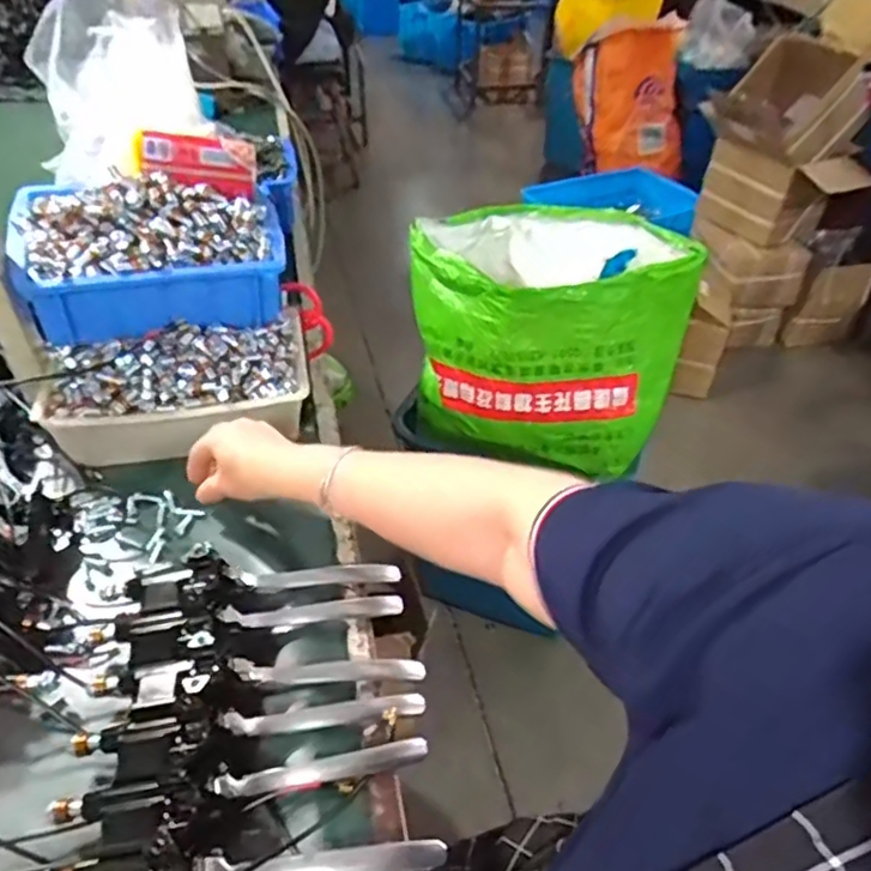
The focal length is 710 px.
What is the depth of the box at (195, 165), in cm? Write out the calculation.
Edges: (136, 154), (256, 171)
True size ≈ 12.3 cm
Apparent size = √((256 - 136)² + (171 - 154)²) = 121 px
Distance = focal length × true size / apparent size = 710 × 12.3 / 121 = 72.2 cm
